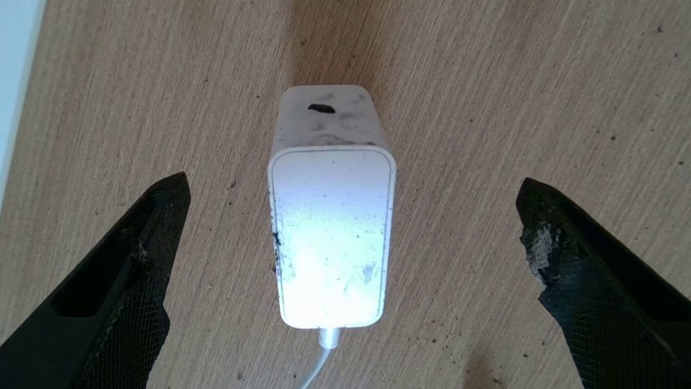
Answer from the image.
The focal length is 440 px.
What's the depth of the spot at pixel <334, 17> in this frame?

6.1 inches

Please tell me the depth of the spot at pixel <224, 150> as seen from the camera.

6.4 inches

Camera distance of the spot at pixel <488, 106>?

6.7 inches

